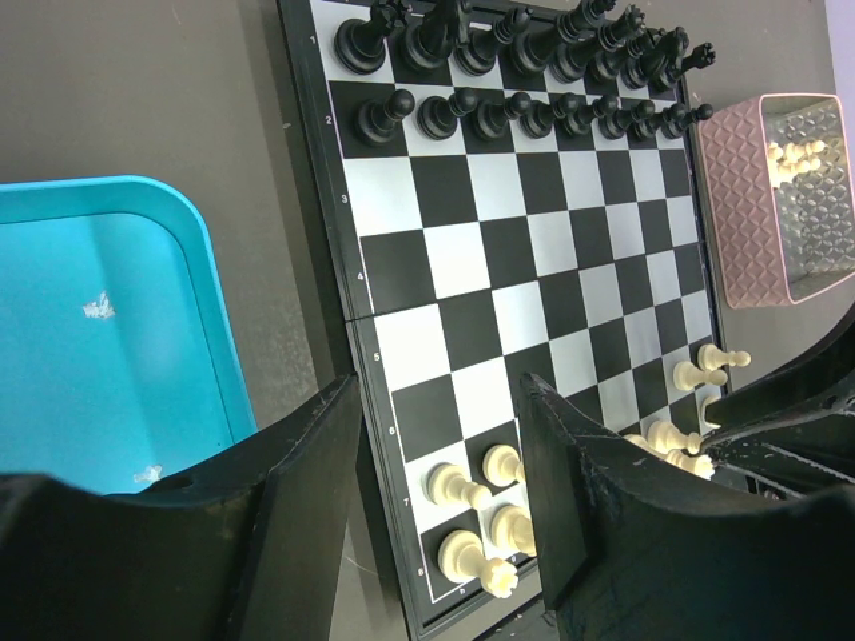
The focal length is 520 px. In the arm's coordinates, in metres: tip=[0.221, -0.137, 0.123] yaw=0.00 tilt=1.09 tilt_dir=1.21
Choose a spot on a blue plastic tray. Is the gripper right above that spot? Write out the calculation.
Blue plastic tray: pixel (123, 390)
Spot straight below the gripper: (305, 384)
Offset right in the image ≈ -0.072 m
Offset up in the image ≈ -0.002 m
Image right, in the arm's axes = (cos(yaw), sin(yaw)) = (cos(0.00), sin(0.00)) = (1.000, 0.000)
Image up, in the arm's axes = (-sin(yaw), cos(yaw)) = (0.000, 1.000)
Move = offset right × image right + offset up × image up = -0.072 × (1.000, 0.000) + (-0.002) × (0.000, 1.000) = (-0.072, -0.002) m
Target = tip + move = (0.221, -0.137) + (-0.072, -0.002) = (0.149, -0.139) m
Distance to move = √((-0.072)² + (-0.002)²) = 0.072 m
Lined up (within 0.02 m)? 0.072 ≥ 0.02, so no
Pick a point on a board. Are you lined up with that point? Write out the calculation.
Board: pixel (494, 261)
Spot straight below the gripper: (305, 384)
Offset right in the image ≈ 0.096 m
Offset up in the image ≈ 0.065 m
Image right, in the arm's axes = (cos(yaw), sin(yaw)) = (cos(0.00), sin(0.00)) = (1.000, 0.000)
Image up, in the arm's axes = (-sin(yaw), cos(yaw)) = (0.000, 1.000)
Move = offset right × image right + offset up × image up = 0.096 × (1.000, 0.000) + 0.065 × (0.000, 1.000) = (0.096, 0.065) m
Target = tip + move = (0.221, -0.137) + (0.096, 0.065) = (0.317, -0.072) m
Distance to move = √(0.096² + 0.065²) = 0.116 m
Lined up (within 0.02 m)? 0.116 ≥ 0.02, so no
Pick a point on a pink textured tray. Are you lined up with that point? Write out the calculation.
Pink textured tray: pixel (764, 277)
Spot straight below the gripper: (305, 384)
Offset right in the image ≈ 0.375 m
Offset up in the image ≈ 0.085 m
Image right, in the arm's axes = (cos(yaw), sin(yaw)) = (cos(0.00), sin(0.00)) = (1.000, 0.000)
Image up, in the arm's axes = (-sin(yaw), cos(yaw)) = (0.000, 1.000)
Move = offset right × image right + offset up × image up = 0.375 × (1.000, 0.000) + 0.085 × (0.000, 1.000) = (0.375, 0.085) m
Target = tip + move = (0.221, -0.137) + (0.375, 0.085) = (0.596, -0.052) m
Distance to move = √(0.375² + 0.085²) = 0.385 m
Lined up (within 0.02 m)? 0.385 ≥ 0.02, so no
